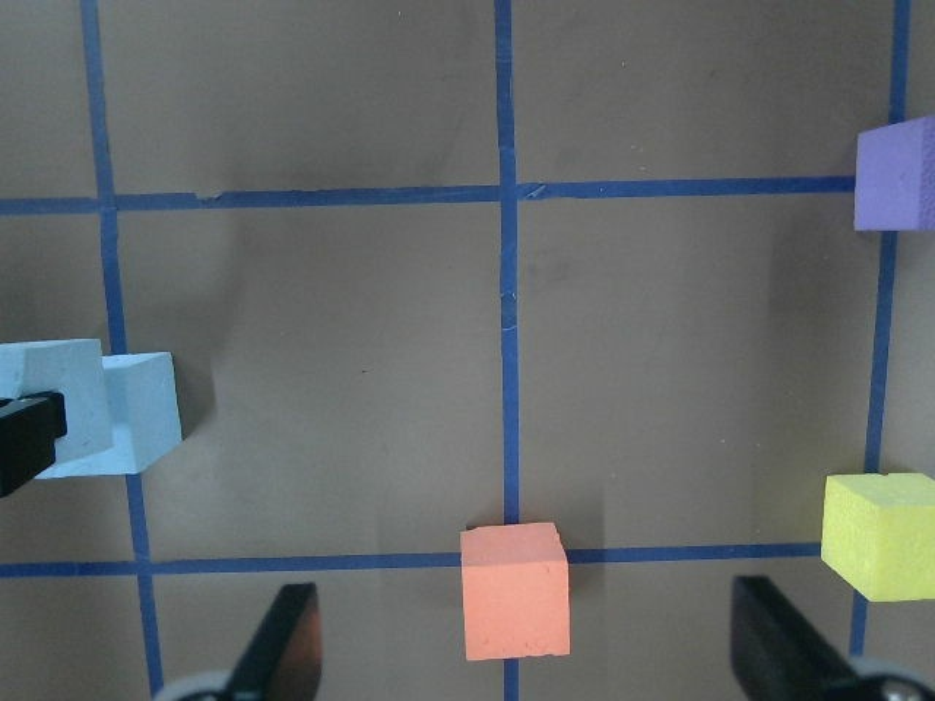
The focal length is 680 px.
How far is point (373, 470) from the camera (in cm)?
43.9
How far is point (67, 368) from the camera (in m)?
0.328
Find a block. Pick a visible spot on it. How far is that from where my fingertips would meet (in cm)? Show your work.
Where the fingertips would meet: pixel (522, 599), depth ~ 16.0 cm
Block: pixel (514, 565), depth ~ 38.5 cm
Forward = object depth - fingertip depth = 38.5 - 16.0 = 22.5 cm
Right of the fingertips ~ 1.1 cm
Down from the fingertips ~ 6.5 cm
Total distance = sqrt(forward**2 + right**2 + down**2) = sqrt(22.5**2 + 1.1**2 + 6.5**2) = 23.4 cm
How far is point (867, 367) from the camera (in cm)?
43.2
